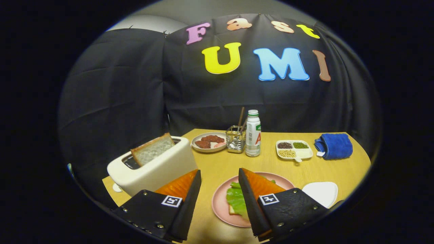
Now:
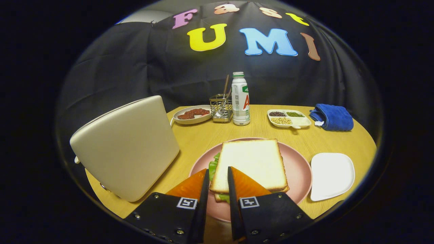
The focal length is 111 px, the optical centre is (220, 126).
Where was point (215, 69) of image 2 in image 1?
[230, 95]
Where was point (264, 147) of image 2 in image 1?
hidden
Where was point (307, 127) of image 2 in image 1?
[308, 158]
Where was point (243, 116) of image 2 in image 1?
[255, 150]
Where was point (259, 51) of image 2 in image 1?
[273, 76]
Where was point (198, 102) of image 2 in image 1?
[212, 125]
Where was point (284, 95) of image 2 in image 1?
[294, 121]
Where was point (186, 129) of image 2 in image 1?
[203, 157]
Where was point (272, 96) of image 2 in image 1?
[282, 122]
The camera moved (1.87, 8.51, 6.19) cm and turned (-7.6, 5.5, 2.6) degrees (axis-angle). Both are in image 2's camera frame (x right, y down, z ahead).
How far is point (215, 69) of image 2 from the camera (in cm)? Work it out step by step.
Match in image 1: (230, 95)
Lens distortion: too large to triangulate
Depth by eye ≈ 67.1 cm
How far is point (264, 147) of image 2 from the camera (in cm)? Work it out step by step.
Match in image 1: hidden, so can't triangulate
Depth by eye ≈ 18.8 cm
